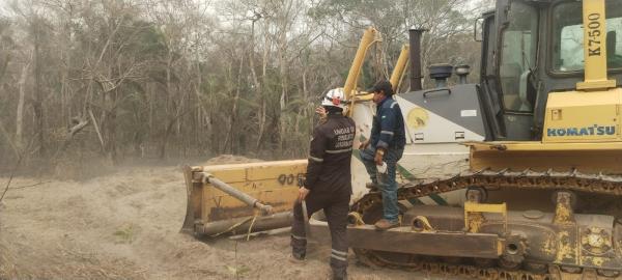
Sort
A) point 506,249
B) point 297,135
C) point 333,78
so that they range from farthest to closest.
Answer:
1. point 333,78
2. point 297,135
3. point 506,249

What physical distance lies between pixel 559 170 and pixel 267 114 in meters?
12.4

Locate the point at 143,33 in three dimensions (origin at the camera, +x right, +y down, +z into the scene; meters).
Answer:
(-5.16, -3.28, 17.83)

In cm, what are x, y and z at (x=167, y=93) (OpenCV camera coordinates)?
(-444, -143, 1786)

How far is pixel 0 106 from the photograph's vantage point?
15.5 metres

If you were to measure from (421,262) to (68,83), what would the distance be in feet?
46.0

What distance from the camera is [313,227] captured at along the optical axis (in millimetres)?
5648

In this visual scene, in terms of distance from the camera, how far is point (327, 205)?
5.27m

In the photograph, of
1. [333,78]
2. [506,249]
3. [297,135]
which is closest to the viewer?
[506,249]

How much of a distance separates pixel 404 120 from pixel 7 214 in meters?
5.87

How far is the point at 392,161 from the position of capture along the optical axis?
17.5 ft

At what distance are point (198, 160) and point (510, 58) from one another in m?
12.2

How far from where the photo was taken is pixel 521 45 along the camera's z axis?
5.40 m

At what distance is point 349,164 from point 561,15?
91.5 inches

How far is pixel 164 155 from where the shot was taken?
16922mm

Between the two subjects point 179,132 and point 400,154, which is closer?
point 400,154

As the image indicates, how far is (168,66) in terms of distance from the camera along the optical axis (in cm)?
1770

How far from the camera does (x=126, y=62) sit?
17.4m

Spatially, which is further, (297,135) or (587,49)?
(297,135)

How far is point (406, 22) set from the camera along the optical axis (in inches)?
885

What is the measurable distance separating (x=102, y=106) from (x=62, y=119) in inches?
50.5

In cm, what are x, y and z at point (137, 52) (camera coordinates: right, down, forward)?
(-529, -267, 1761)

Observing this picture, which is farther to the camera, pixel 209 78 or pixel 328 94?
pixel 209 78
